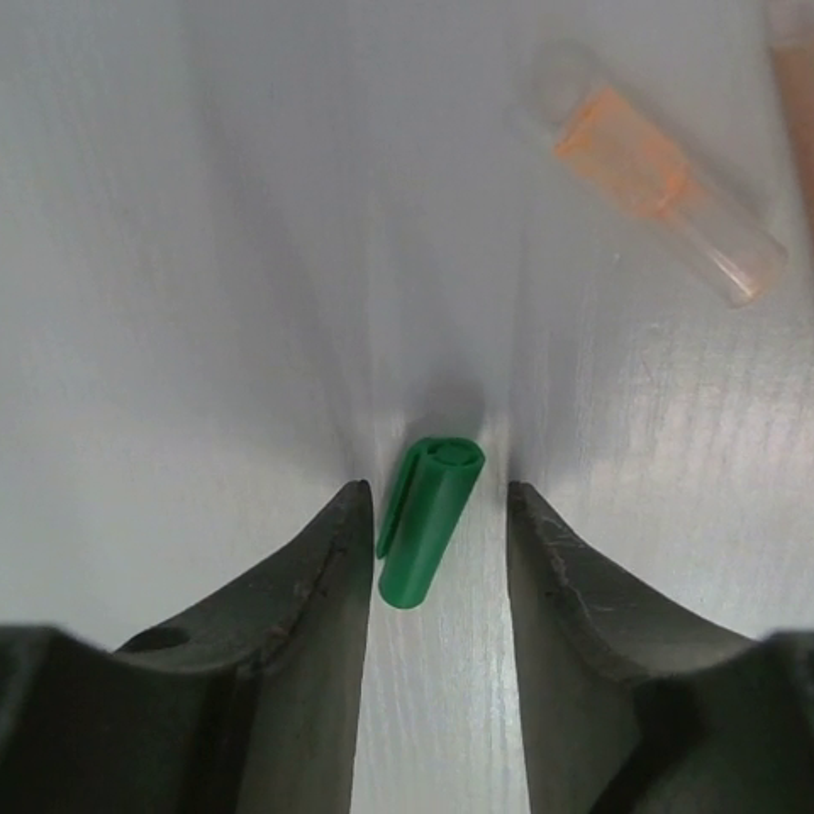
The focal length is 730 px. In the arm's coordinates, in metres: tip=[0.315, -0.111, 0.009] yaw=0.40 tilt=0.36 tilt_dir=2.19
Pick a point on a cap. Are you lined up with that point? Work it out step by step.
Cap: pixel (609, 143)
Where the gripper would land: (438, 496)
Gap right in the picture: about 0.027 m
Gap up in the picture: about 0.070 m
Picture right, in the arm's axes = (cos(yaw), sin(yaw)) = (cos(0.40), sin(0.40)) = (0.921, 0.389)
Picture up, in the arm's axes = (-sin(yaw), cos(yaw)) = (-0.389, 0.921)
Move = gap right * picture right + gap up * picture up = 0.027 * (0.921, 0.389) + 0.070 * (-0.389, 0.921) = (-0.002, 0.075) m
Target = tip + move = (0.315, -0.111) + (-0.002, 0.075) = (0.313, -0.036) m
Length of the move = sqrt((-0.002)^2 + 0.075^2) = 0.075 m
Lined up (within 0.02 m)? 0.075 >= 0.02, so no
